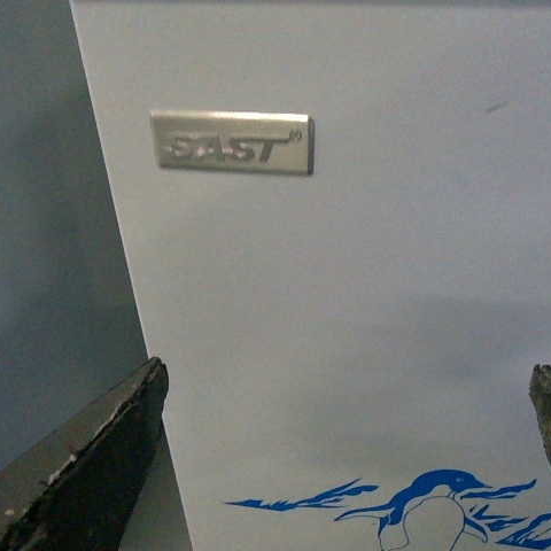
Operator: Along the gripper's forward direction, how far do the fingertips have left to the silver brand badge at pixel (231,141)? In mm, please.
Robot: 115 millimeters
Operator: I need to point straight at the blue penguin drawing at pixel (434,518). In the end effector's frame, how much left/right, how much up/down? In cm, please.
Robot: right by 7.2 centimeters, down by 20.5 centimeters
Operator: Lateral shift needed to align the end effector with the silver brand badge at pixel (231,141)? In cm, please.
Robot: left by 4.0 centimeters
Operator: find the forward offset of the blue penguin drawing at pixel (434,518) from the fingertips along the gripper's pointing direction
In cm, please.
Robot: 9.8 centimeters
